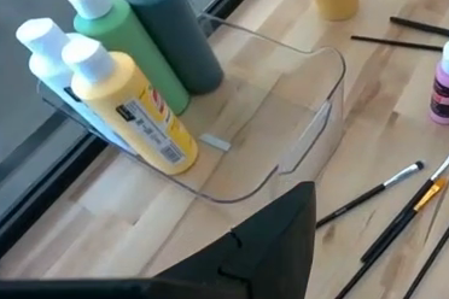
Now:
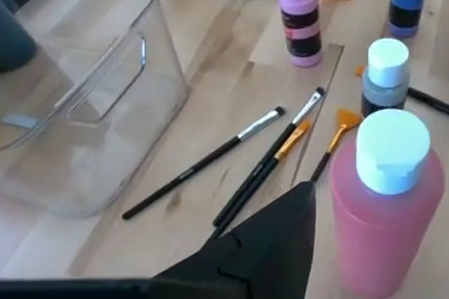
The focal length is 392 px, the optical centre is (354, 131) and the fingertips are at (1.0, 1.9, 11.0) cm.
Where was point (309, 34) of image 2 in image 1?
out of view
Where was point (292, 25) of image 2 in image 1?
[443, 94]
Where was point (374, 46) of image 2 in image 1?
out of view
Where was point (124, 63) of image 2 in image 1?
[317, 126]
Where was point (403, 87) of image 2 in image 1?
out of view
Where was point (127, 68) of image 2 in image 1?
[316, 128]
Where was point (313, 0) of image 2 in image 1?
out of view
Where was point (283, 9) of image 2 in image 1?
[438, 80]
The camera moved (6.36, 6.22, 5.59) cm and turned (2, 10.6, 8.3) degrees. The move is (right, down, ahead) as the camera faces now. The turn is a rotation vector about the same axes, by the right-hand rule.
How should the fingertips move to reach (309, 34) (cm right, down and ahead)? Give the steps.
Same point in image 1: out of view, so can't triangulate
Depth by eye ≈ 34.7 cm
Right of the camera = (x − centre x) × depth ÷ focal length = (309 − 354) × 34.7 ÷ 392 = -4.0 cm
Down from the camera = (y − centre y) × depth ÷ focal length = (34 − 131) × 34.7 ÷ 392 = -8.6 cm
From the fingertips = (right, down, depth) − fingertips = (-4.0, -8.6, 34.7) − (1.0, 1.9, 11.0) = (-5.0, -10.5, 23.7) cm
Between the fingers? no
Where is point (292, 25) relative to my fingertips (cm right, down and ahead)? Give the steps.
Same point in image 1: (443, 94)
Lens distortion: small
Corrected for the turn = (443, 94) rotated by (-2, -10.6, -8.3) degrees = (364, 101)
Shift in y = 101 − 25 = 76 px
Pixels from centre = 101 − 131 = -30 px
Depth = (focal length × move down − pixels from centre × move ahead) ÷ shift = (392 × 6.22 − (-30) × 5.59) ÷ 76 = (2438.24 − (-167.7)) ÷ 76 = 2605.94 ÷ 76 = 34.3 cm
Right of the camera = (x − centre x) × depth ÷ focal length = (292 − 354) × 34.3 ÷ 392 = -5.4 cm
Down from the camera = (y − centre y) × depth ÷ focal length = (25 − 131) × 34.3 ÷ 392 = -9.3 cm
From the fingertips = (right, down, depth) − fingertips = (-5.4, -9.3, 34.3) − (1.0, 1.9, 11.0) = (-6.4, -11.2, 23.3) cm
Between the fingers? no
